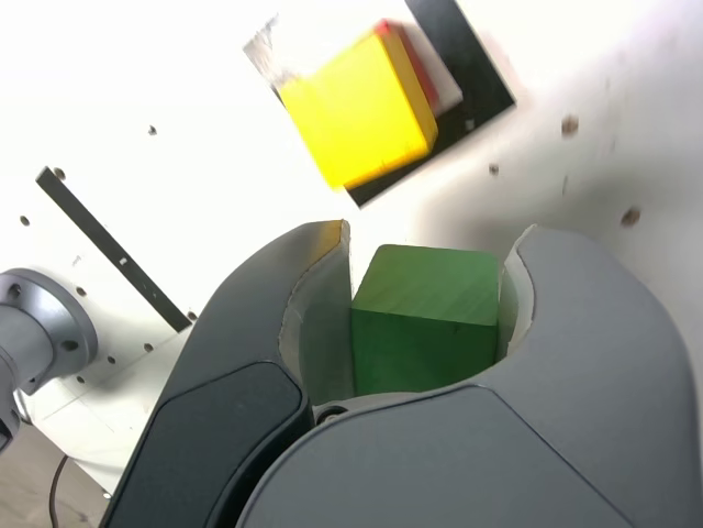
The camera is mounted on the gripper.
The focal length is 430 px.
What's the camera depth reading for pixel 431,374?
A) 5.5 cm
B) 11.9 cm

B

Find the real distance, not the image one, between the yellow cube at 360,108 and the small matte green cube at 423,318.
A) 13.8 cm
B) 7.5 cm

B

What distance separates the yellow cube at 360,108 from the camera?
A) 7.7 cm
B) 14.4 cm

B

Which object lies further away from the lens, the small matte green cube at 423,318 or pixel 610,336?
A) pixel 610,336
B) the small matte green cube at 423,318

B

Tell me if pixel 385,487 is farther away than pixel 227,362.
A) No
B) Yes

A

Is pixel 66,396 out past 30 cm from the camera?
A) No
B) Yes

B

